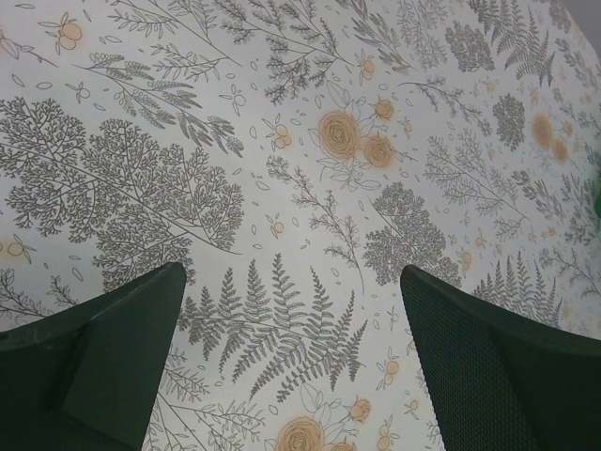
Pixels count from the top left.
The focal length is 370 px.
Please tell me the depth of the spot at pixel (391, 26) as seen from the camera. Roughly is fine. About 328 millimeters.
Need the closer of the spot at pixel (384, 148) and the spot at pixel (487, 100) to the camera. The closer one is the spot at pixel (384, 148).
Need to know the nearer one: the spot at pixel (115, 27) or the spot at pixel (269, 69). The spot at pixel (115, 27) is nearer the lens.
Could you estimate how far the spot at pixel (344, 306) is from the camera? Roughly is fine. 289 millimeters, roughly.
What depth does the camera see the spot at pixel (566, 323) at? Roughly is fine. 429 millimeters.
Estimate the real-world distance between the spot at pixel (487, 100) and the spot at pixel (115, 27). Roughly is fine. It comes to 353 millimeters.
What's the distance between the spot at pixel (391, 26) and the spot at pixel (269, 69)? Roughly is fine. Roughly 136 millimeters.
